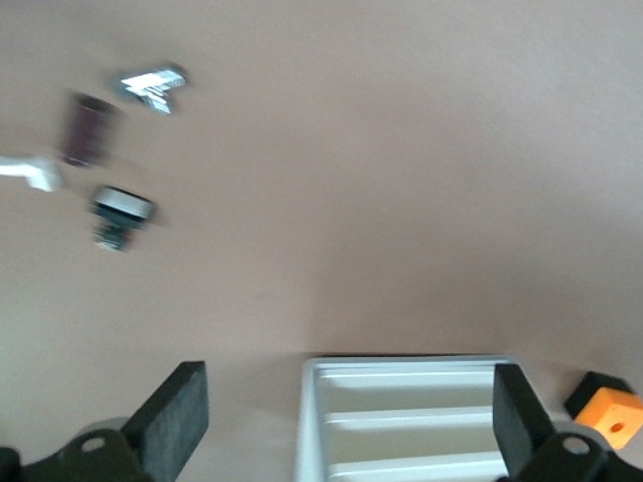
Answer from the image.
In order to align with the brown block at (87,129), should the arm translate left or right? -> left
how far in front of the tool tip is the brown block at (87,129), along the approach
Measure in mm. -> approximately 287mm
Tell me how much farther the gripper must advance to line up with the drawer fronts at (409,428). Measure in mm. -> approximately 384mm
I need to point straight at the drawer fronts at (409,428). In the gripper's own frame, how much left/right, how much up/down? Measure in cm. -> right by 4.2cm, then down by 23.1cm
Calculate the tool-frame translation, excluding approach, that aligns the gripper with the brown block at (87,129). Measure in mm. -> left by 257mm, then up by 107mm
